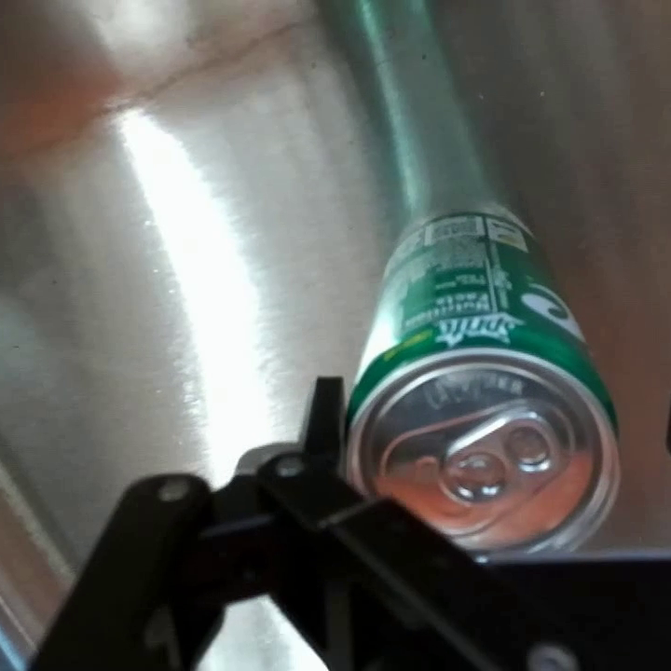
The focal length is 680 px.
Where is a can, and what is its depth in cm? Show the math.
Position in the image: (482, 420)
Endpoints: (356, 384), (601, 379)
Apparent size = √((601 - 356)² + (384 - 379)²) = 245 px
True size ≈ 5.0 cm
Distance = focal length × true size / apparent size = 680 × 5.0 / 245 = 13.9 cm
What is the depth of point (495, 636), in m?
0.07
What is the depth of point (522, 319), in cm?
14.1
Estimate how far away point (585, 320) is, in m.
0.22
